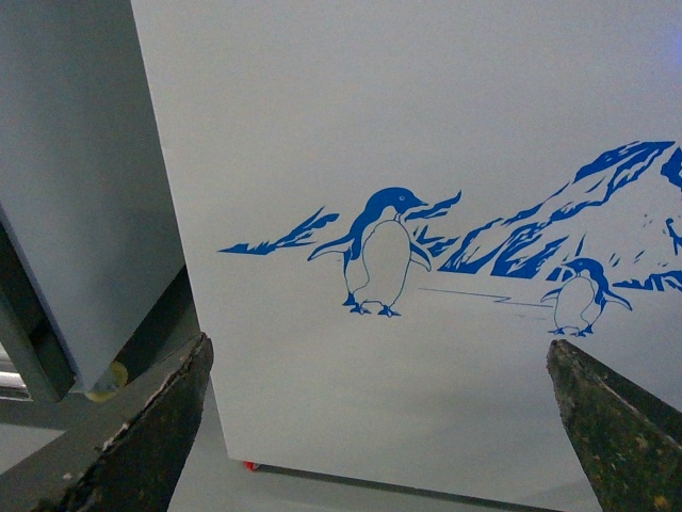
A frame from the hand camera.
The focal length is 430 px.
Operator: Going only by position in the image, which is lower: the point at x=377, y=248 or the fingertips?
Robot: the fingertips
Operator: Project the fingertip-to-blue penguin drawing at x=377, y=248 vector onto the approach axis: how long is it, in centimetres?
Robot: 21.9cm
